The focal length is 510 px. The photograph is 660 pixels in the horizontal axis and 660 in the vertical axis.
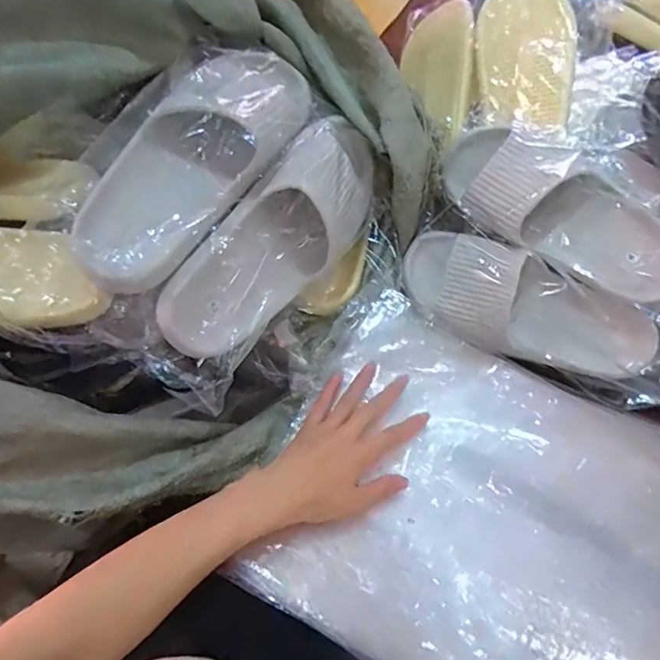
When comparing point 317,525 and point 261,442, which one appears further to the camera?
point 261,442

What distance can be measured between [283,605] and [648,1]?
0.89 m

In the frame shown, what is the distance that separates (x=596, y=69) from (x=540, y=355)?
0.38 metres

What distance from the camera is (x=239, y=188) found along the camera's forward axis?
18.27 inches

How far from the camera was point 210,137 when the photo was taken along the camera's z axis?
1.401 ft

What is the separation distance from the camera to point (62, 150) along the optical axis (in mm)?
521

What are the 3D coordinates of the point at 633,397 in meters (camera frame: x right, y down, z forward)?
(0.313, 0.070, 0.519)

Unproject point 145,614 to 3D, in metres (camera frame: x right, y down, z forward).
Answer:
(-0.127, 0.197, 0.360)

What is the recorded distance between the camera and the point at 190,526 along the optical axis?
390mm

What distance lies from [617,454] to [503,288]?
0.647ft

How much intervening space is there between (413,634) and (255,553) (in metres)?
0.14

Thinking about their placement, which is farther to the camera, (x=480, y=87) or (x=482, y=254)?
(x=480, y=87)

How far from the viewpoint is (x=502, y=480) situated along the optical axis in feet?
1.62

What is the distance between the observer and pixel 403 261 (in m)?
0.58

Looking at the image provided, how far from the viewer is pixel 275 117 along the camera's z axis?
1.556ft

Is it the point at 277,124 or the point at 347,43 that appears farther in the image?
the point at 347,43

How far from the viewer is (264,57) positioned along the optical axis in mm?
515

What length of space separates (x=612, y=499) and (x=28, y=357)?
1.885ft

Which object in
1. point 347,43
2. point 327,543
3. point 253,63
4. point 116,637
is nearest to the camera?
point 116,637

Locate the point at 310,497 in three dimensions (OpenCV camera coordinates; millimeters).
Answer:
(-17, 144, 444)

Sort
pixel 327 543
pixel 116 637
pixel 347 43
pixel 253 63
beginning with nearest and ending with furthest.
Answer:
pixel 116 637
pixel 327 543
pixel 253 63
pixel 347 43

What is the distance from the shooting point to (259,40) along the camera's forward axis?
20.94 inches

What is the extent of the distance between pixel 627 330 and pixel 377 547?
1.074 feet
